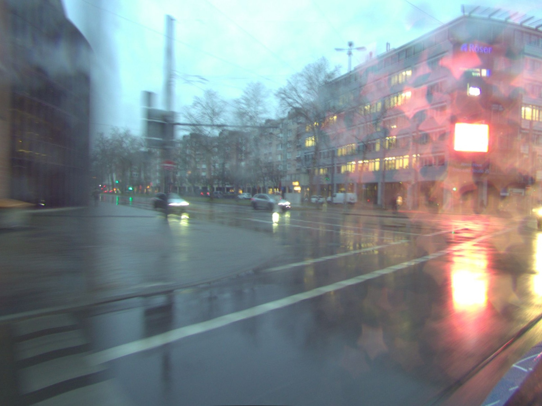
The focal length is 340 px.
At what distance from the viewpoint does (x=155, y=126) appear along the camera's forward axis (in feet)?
64.6

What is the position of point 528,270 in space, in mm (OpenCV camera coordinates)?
(5500, 1398, 7527)

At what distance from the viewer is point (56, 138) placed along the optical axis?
64.1 ft

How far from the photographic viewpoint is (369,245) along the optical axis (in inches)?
433

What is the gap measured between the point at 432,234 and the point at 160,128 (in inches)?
603

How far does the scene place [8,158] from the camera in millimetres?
15905

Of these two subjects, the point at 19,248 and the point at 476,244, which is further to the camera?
the point at 476,244

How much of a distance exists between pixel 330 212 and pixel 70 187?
18.8 m

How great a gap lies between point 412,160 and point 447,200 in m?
7.96

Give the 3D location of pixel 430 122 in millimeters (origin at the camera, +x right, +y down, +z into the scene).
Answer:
(22341, -10893, 48468)

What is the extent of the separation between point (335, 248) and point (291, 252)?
1.68 m

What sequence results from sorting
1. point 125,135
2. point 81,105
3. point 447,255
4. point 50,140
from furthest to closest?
point 125,135 → point 50,140 → point 447,255 → point 81,105

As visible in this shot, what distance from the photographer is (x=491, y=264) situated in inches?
324

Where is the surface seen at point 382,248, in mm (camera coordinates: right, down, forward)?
(3357, 1325, 10342)

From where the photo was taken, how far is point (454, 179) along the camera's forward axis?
48.2 metres

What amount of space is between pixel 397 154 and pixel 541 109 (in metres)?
18.9

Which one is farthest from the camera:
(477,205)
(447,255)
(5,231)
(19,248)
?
(477,205)

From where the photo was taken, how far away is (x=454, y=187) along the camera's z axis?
151 feet

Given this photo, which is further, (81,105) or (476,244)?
(476,244)

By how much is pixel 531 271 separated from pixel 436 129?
45.1m

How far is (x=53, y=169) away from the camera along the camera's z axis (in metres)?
19.2

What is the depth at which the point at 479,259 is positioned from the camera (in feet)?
29.0

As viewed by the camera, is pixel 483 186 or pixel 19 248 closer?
pixel 19 248
